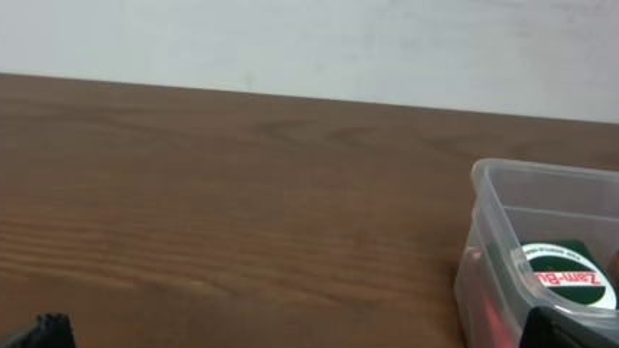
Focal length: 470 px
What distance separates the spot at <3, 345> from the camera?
73 mm

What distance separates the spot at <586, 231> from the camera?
328 mm

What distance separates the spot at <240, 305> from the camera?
313 mm

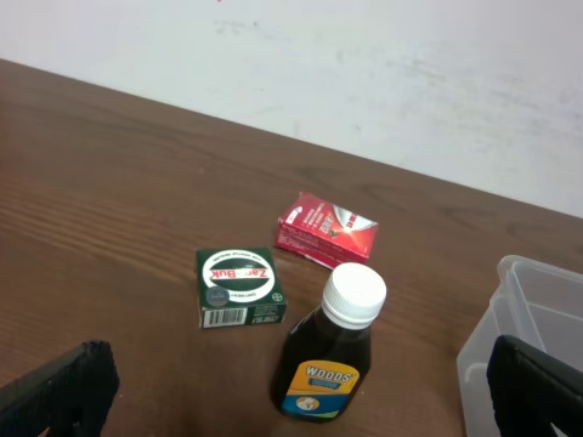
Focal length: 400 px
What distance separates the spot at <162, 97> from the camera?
597 mm

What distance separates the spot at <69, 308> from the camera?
278 mm

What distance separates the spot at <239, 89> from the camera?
568 mm

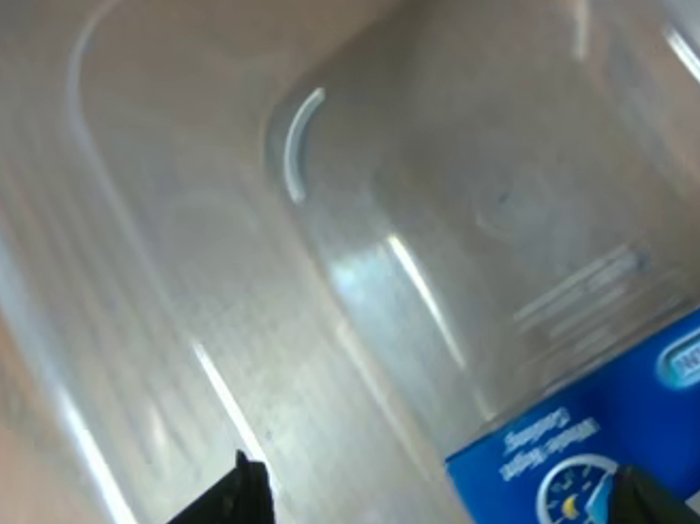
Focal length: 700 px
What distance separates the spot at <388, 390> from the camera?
190 mm

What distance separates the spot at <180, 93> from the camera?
217 mm

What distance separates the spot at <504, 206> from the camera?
179 mm

